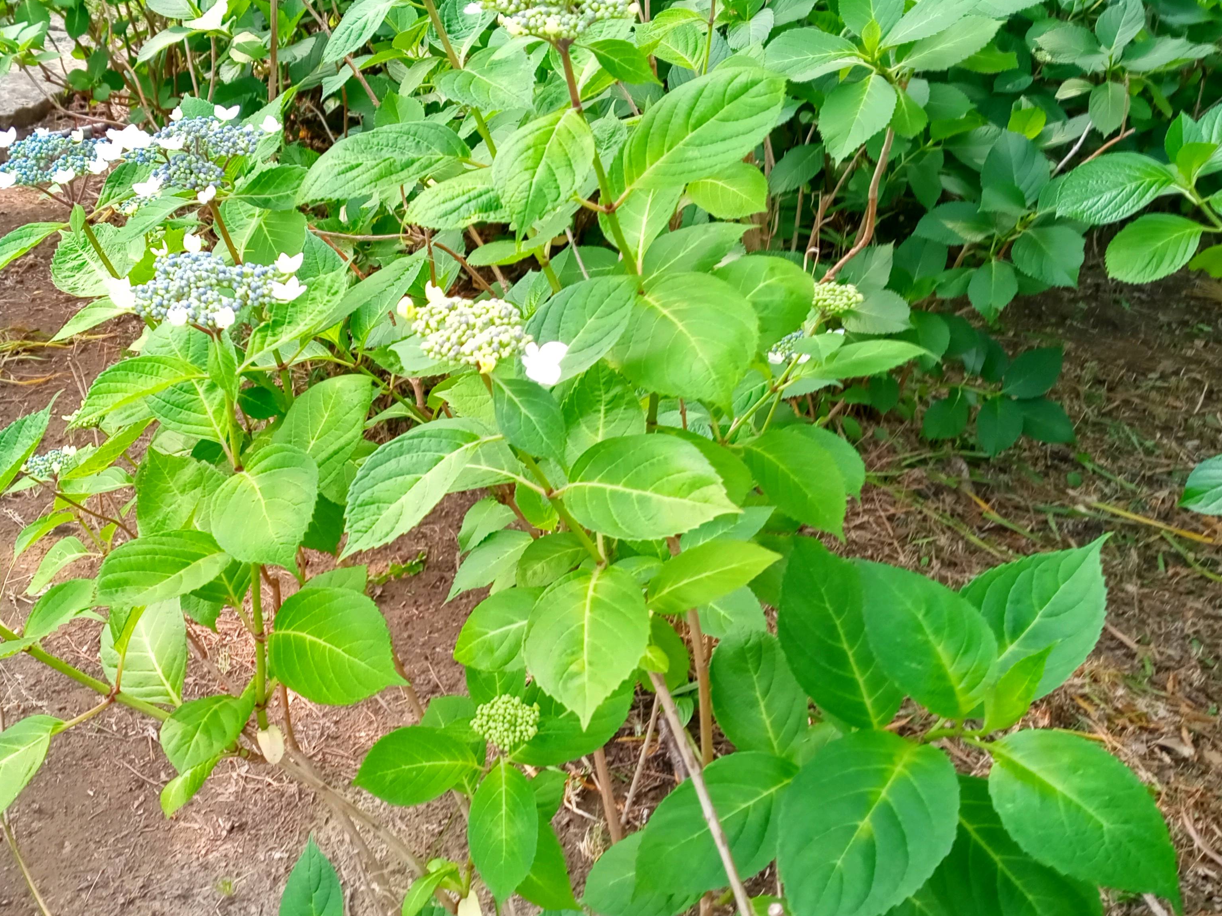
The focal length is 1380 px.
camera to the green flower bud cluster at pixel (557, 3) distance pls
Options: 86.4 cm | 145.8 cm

86.4 cm

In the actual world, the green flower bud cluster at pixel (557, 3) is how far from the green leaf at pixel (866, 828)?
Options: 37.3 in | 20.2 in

20.2 in

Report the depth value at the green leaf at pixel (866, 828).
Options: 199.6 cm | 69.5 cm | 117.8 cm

69.5 cm

